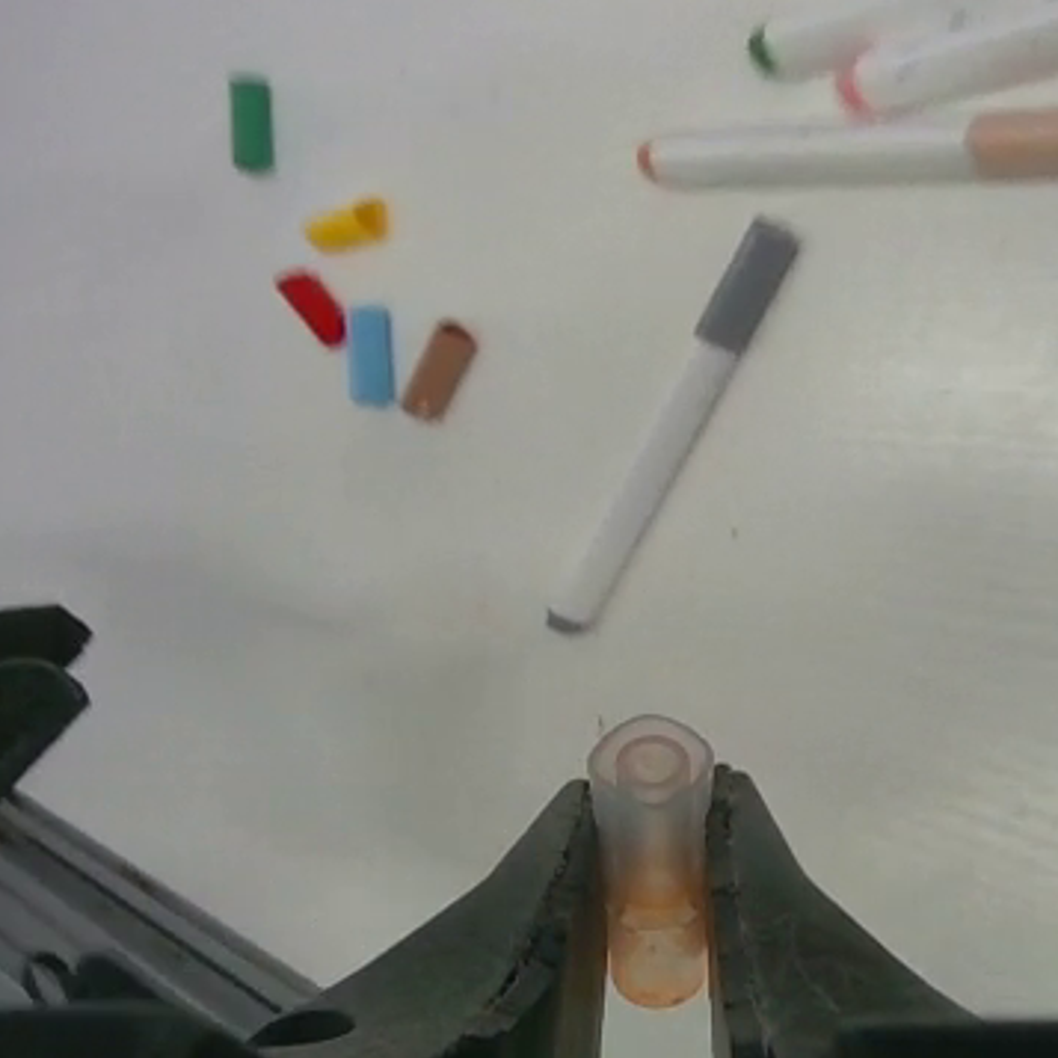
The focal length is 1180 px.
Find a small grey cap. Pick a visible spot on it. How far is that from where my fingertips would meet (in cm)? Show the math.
Where the fingertips would meet: pixel (660, 803), depth: about 14.9 cm
Small grey cap: pixel (751, 280), depth: about 28.2 cm
Forward = object depth - fingertip depth = 28.2 - 14.9 = 13.3 cm
Right of the fingertips: about 1.7 cm
Down from the fingertips: about -10.9 cm
Total distance = sqrt(forward^2 + right^2 + down^2) = sqrt(13.3^2 + 1.7^2 + (-10.9)^2) = 17.3 cm
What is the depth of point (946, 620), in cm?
26.1
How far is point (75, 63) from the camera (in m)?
0.532
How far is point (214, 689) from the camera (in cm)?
49.1
